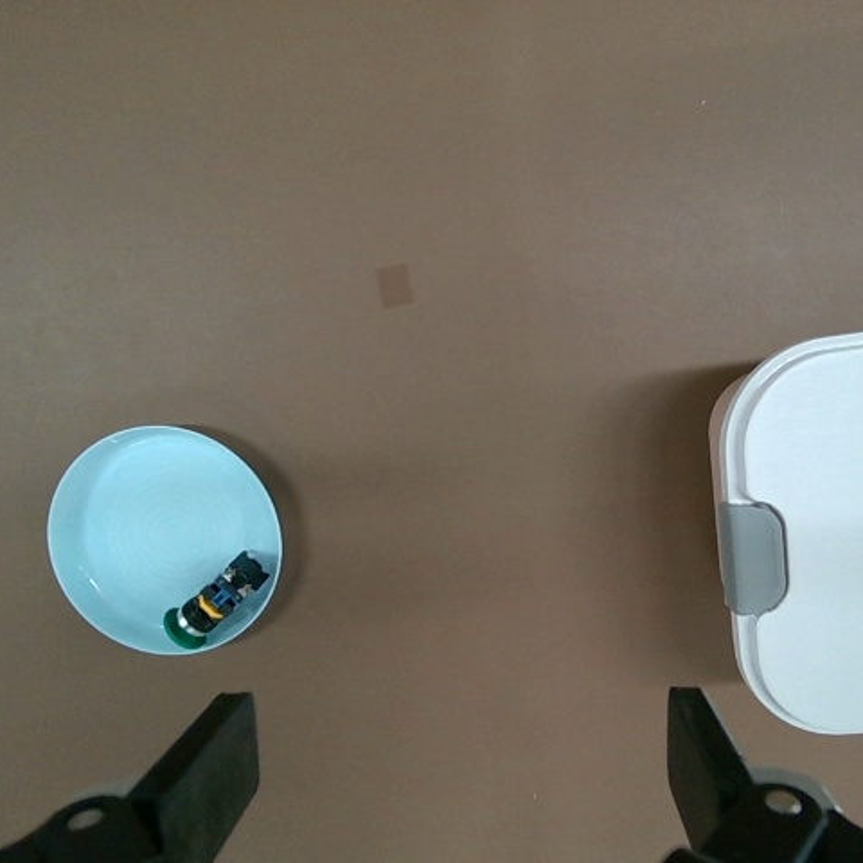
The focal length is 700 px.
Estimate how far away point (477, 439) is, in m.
0.545
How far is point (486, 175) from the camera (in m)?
0.519
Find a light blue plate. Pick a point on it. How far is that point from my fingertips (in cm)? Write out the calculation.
Where the fingertips would meet: pixel (467, 702), depth: about 16.4 cm
Light blue plate: pixel (155, 507), depth: about 55.7 cm
Forward = object depth - fingertip depth = 55.7 - 16.4 = 39.3 cm
Right of the fingertips: about -27.5 cm
Down from the fingertips: about -0.7 cm
Total distance = sqrt(forward^2 + right^2 + down^2) = sqrt(39.3^2 + (-27.5)^2 + (-0.7)^2) = 48.0 cm
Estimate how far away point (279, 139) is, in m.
0.519
